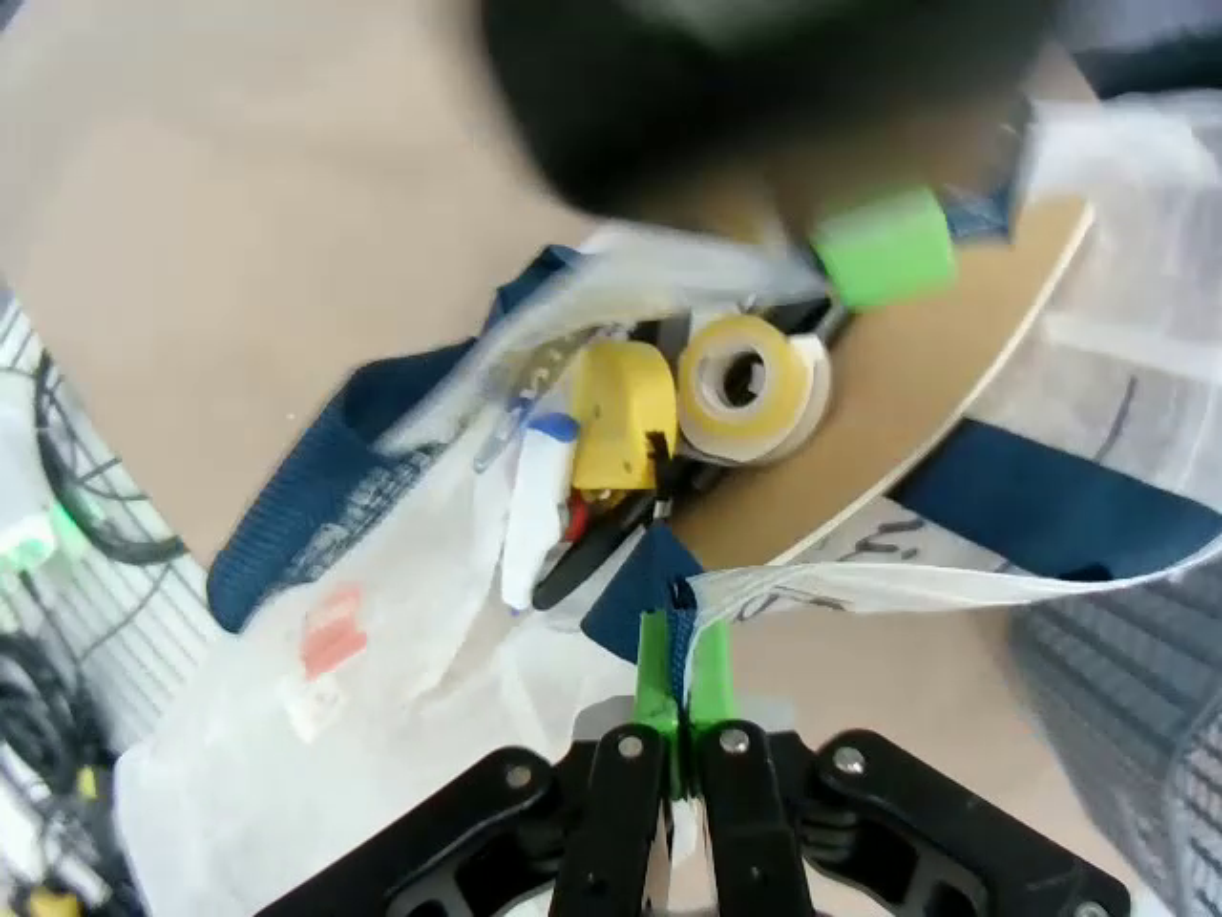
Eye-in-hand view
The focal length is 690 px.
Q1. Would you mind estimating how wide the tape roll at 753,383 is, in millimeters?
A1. 62 mm

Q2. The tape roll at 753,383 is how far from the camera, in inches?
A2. 11.0 in

